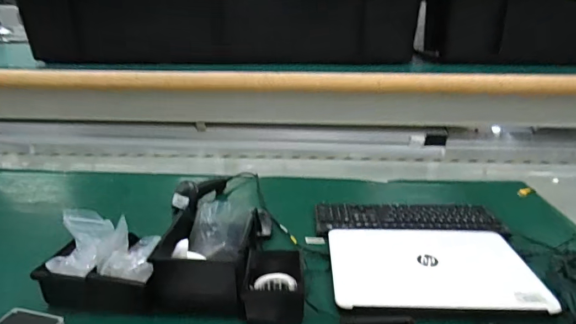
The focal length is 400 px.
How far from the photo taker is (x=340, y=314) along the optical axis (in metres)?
0.69

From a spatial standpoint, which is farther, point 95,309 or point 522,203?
point 522,203

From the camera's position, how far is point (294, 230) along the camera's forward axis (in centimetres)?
156.3

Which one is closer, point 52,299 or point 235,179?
point 52,299

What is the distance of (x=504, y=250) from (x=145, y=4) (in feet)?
2.53

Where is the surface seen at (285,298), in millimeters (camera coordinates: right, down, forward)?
(-4, 231, 675)

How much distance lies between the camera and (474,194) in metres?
1.18

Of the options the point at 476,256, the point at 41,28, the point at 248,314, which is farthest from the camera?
the point at 476,256

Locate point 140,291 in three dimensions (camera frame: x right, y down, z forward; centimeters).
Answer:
(-25.1, 22.1, 67.7)

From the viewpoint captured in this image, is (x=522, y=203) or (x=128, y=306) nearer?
(x=128, y=306)

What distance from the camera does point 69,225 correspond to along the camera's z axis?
72.2 centimetres

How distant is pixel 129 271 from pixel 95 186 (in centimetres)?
59.7

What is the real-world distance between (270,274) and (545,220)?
73.4cm

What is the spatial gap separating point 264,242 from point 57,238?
517mm

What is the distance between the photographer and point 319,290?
732 mm

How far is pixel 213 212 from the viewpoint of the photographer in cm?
79.3

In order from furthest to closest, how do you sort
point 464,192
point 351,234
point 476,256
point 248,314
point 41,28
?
point 464,192 → point 351,234 → point 476,256 → point 248,314 → point 41,28

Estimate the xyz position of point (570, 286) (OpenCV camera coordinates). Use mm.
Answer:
(503, 222, 710)

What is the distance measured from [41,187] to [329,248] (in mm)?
872

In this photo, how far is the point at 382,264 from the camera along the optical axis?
31.02 inches

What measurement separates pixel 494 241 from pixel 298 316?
1.457 ft

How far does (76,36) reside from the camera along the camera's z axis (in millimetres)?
406

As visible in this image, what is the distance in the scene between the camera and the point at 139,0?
40.6 cm
